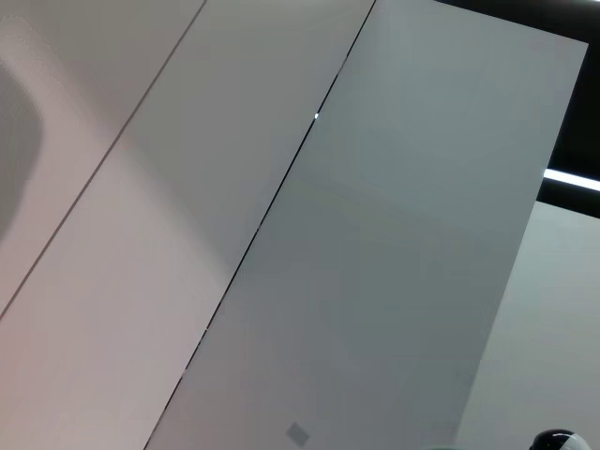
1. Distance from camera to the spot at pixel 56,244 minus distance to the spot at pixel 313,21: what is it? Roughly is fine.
Around -359 millimetres, I think.
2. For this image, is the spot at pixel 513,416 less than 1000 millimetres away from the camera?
no
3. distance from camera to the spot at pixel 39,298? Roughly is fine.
547 millimetres, roughly.
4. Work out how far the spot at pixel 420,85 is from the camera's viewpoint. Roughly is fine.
Roughly 1023 millimetres.
